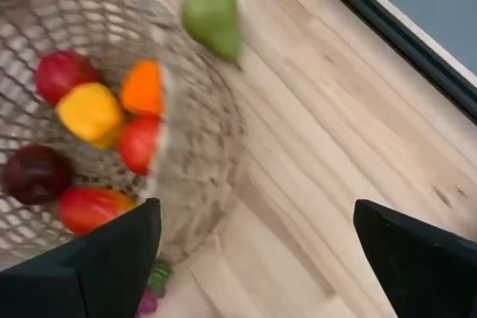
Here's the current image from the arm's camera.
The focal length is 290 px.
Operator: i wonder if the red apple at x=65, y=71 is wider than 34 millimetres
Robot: yes
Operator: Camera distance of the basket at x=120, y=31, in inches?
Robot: around 15.2 inches
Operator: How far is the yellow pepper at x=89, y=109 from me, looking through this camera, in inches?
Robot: around 14.3 inches
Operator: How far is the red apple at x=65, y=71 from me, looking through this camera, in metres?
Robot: around 0.379 metres
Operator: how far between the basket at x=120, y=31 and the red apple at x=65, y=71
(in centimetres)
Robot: around 9.1 centimetres
